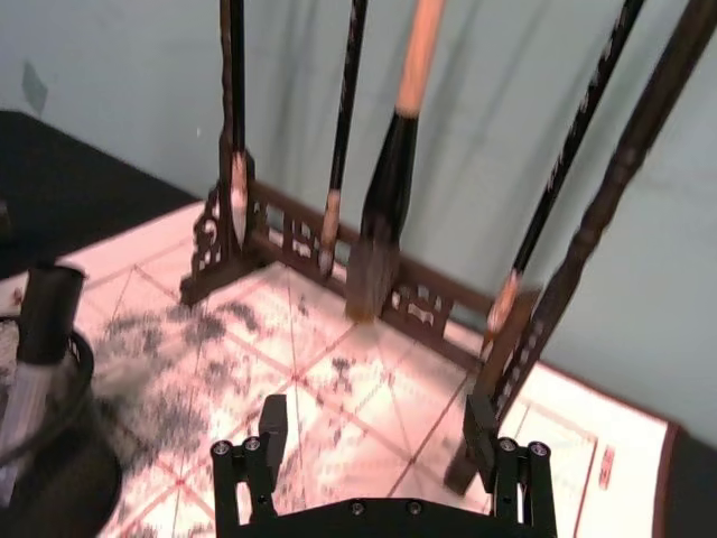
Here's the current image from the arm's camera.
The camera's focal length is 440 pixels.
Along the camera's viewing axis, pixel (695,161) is 26.4 centimetres out.
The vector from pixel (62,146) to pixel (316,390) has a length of 51.0 centimetres.
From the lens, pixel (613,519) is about 26.1 centimetres away.
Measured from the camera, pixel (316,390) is 31.0 centimetres away.
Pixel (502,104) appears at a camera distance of 30.7 centimetres.
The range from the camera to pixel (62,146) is 57.5 centimetres.
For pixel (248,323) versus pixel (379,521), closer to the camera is pixel (379,521).
